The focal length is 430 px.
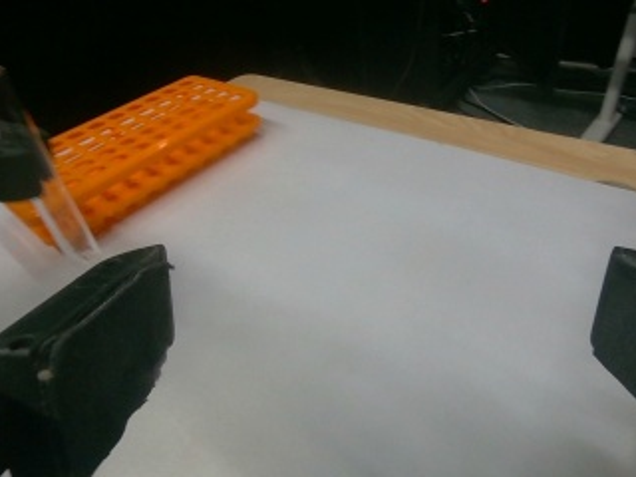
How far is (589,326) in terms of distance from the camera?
24.1cm

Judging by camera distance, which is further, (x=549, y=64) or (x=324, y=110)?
(x=549, y=64)

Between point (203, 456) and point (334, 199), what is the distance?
0.717 feet

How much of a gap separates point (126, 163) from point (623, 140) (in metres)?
1.624

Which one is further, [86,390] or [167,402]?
[167,402]

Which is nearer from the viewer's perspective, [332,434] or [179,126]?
[332,434]

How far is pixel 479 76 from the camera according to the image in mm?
1907

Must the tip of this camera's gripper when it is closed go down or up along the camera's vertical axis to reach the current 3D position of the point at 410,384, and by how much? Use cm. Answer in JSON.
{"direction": "down", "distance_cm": 7.1}

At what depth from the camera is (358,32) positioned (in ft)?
4.859

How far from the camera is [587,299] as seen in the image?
0.255m

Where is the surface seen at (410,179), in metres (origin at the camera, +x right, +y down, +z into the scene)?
(0.081, -0.051, 0.376)

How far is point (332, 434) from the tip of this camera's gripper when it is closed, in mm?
143

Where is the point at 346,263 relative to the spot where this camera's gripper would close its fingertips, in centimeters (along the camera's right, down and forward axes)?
(0.7, 1.0, 20.0)

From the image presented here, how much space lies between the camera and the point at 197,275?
0.327 meters

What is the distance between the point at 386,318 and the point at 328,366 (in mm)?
48

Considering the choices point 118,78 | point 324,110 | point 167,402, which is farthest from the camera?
point 118,78

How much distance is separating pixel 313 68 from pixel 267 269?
1.454 metres

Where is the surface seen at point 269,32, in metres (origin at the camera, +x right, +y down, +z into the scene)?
(-0.170, -0.727, 1.527)

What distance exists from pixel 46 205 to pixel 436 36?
1.543 metres

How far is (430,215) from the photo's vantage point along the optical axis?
1.101 feet

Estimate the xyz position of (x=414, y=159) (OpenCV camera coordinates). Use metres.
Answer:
(0.090, -0.073, 0.398)

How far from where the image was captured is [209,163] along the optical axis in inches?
17.58

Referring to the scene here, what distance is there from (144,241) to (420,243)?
22.7 cm

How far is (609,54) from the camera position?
1740mm

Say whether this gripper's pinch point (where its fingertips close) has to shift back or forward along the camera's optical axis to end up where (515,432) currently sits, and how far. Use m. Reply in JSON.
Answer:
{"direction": "forward", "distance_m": 0.094}

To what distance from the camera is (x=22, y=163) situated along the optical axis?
180mm

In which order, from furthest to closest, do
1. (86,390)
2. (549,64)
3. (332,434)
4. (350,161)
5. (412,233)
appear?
(549,64) > (350,161) > (412,233) > (332,434) > (86,390)
